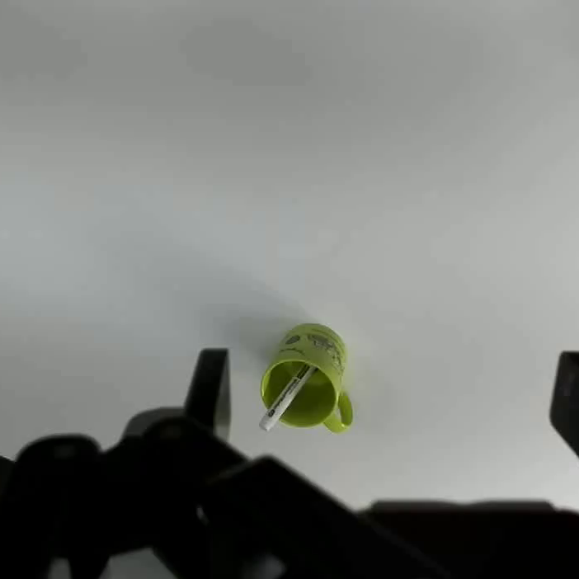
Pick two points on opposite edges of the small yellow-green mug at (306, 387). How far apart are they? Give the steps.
Real size ≈ 11.6 cm
Opposite edges: (306, 324), (306, 426)
Size in the image = 426 − 324 = 102 px
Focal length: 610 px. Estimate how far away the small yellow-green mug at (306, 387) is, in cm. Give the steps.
Depth = focal length × real size / size in the image = 610 × 11.6 / 102 = 69.4 cm
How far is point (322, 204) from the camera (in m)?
0.664
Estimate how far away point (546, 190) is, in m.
0.609
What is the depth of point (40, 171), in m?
0.723
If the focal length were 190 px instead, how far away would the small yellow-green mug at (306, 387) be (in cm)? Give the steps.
Depth = focal length × real size / size in the image = 190 × 11.6 / 102 = 21.6 cm
